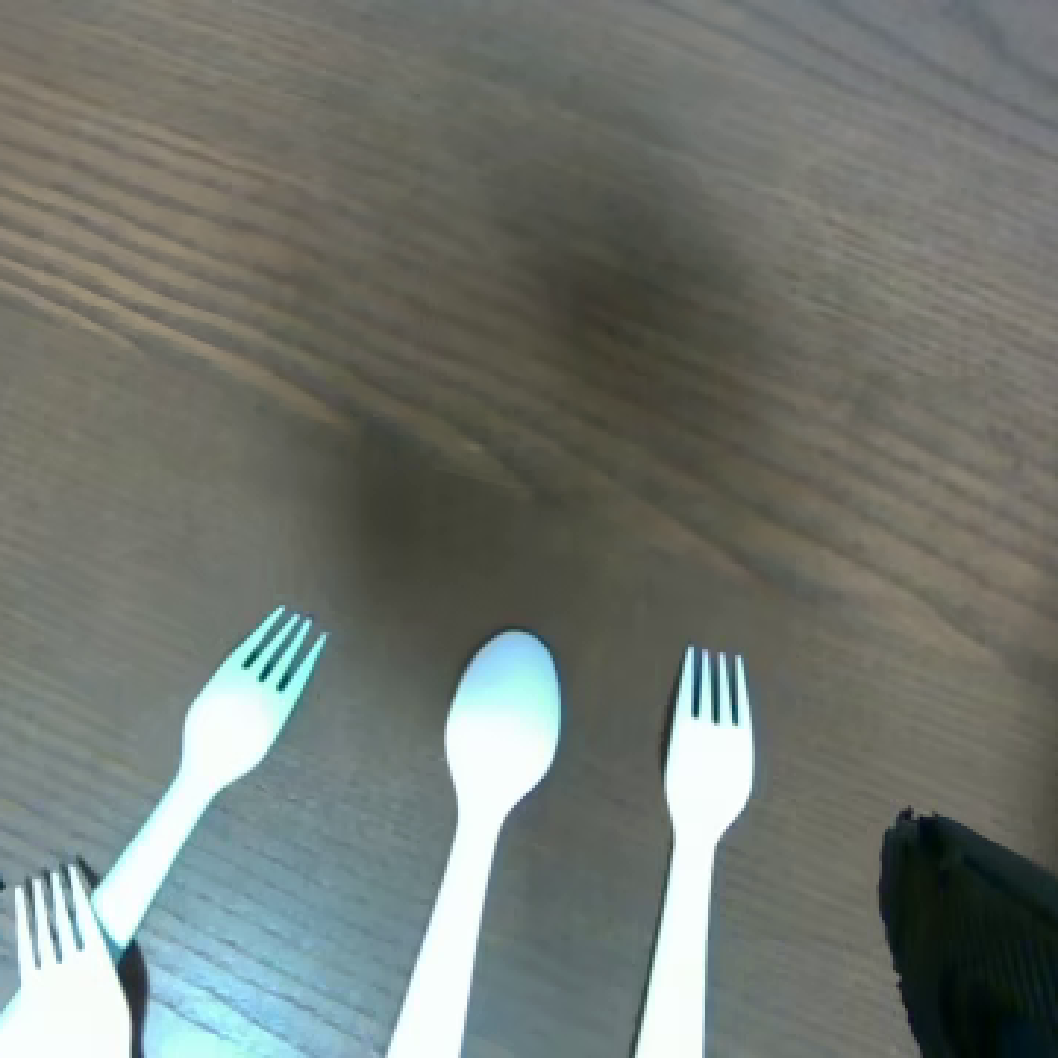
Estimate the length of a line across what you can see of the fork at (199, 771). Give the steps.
Physical size ≈ 10.3 cm
Opposite edges: (100, 921), (302, 618)
Apparent size = sqrt((302 - 100)^2 + (921 - 618)^2) = 364 px
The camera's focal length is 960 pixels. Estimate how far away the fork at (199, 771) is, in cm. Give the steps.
Distance = focal length * physical size / apparent size = 960 * 10.3 / 364 = 27.2 cm
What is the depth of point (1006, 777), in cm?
29.6
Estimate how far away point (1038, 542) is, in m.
0.315
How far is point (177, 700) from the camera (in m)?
0.289
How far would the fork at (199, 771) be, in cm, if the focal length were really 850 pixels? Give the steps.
Distance = focal length * physical size / apparent size = 850 * 10.3 / 364 = 24.1 cm
